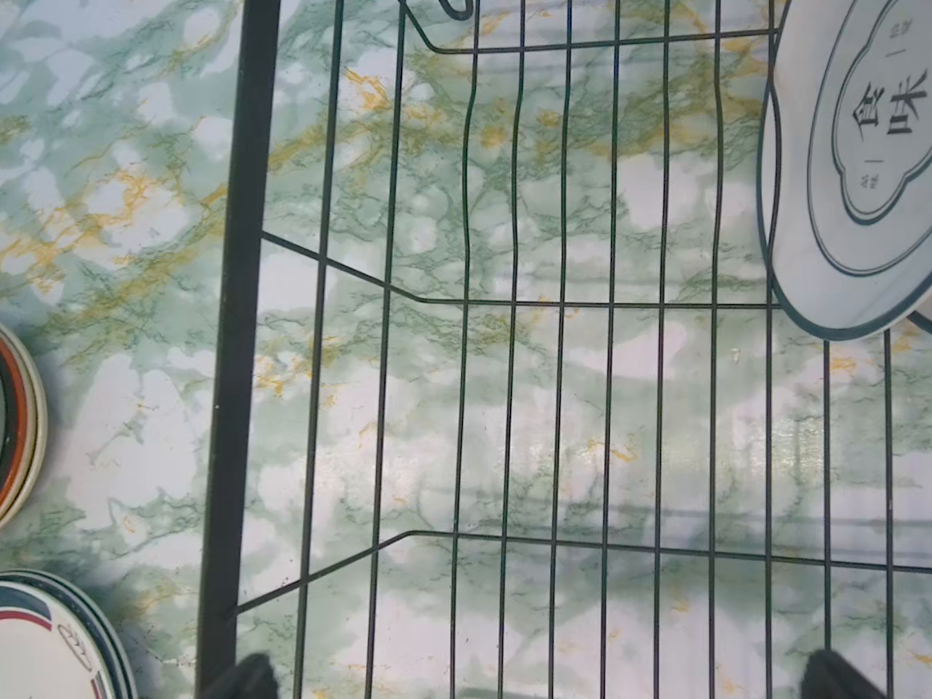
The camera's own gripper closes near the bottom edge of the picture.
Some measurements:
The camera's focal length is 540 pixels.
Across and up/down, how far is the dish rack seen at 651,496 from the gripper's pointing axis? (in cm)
To center the dish rack seen at 651,496 on the tool axis, the gripper moves 6.6 cm right and 9.2 cm down.
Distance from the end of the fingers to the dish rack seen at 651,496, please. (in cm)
Distance from the claw tips to the dish rack seen at 651,496 is estimated at 20.3 cm.
